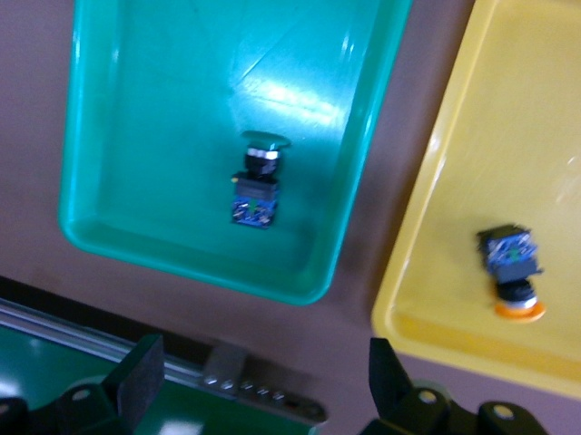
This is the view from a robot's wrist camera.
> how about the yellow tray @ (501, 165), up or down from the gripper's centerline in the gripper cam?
up
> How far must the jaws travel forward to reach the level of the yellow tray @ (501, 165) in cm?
~14.4 centimetres
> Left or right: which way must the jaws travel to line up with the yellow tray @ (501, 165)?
right
